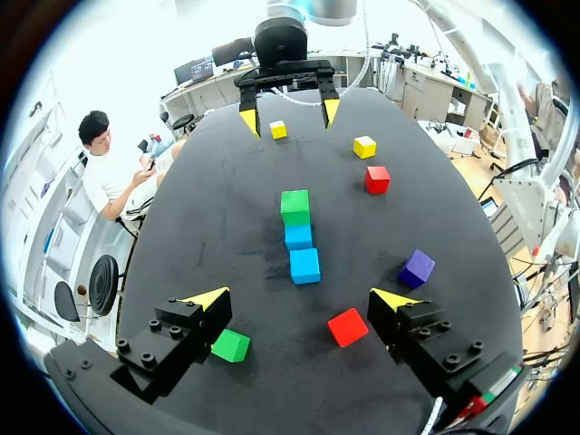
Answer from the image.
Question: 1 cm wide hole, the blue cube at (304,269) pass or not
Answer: No.

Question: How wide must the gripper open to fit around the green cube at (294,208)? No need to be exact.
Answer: 3 cm.

